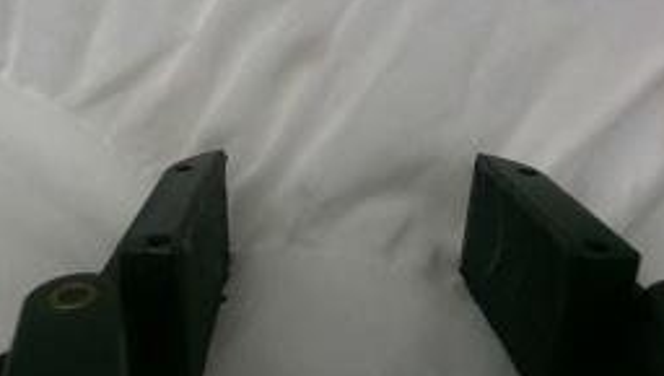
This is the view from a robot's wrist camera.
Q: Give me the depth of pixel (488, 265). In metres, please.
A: 0.096 m
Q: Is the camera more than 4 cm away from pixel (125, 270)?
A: yes
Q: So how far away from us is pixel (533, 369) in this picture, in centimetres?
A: 8.0 cm
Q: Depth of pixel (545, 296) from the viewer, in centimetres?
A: 7.6 cm
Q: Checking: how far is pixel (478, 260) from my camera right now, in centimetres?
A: 10.0 cm
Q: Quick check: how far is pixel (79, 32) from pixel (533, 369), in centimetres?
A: 13.1 cm
